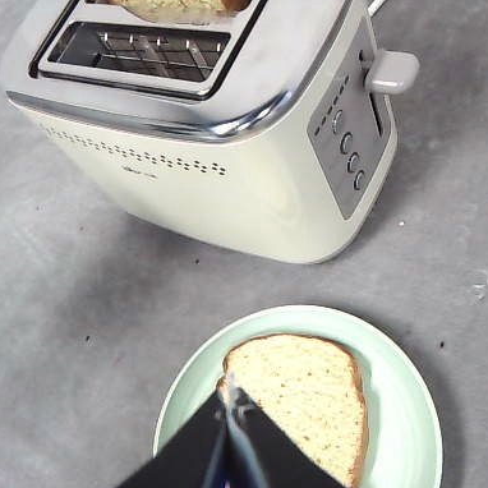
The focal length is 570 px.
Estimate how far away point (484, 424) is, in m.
0.370
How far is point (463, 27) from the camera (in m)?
0.505
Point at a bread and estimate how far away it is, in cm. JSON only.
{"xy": [303, 378], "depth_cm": 41.3}
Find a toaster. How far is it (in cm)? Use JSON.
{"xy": [240, 129], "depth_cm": 31.2}
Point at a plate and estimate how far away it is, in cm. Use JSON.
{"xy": [403, 460], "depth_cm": 37.6}
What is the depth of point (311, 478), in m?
0.090
